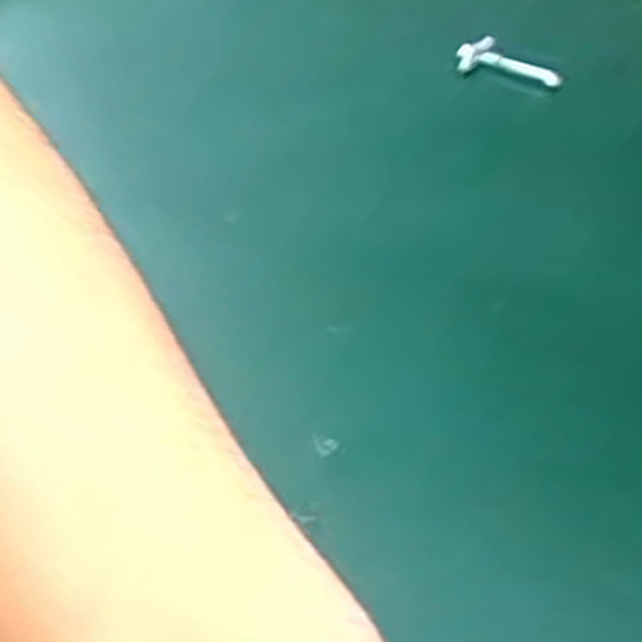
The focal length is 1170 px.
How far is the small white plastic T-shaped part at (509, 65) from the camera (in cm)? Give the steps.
Edge pixels: (457, 59), (561, 76)
Actual size: about 3.2 cm
Size in pixels = sqrt((561 - 457)^2 + (76 - 59)^2) = 105 px
Distance from the camera = focal length * actual size / size in pixels = 1170 * 3.2 / 105 = 35.7 cm
